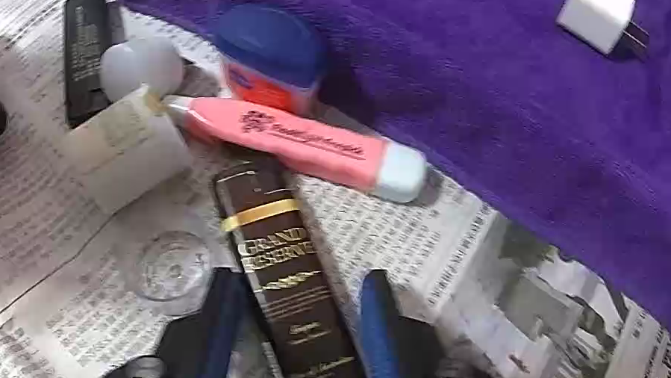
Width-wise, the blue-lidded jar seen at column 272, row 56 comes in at 3.5 centimetres.
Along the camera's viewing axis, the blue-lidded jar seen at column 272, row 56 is 13.2 centimetres out.
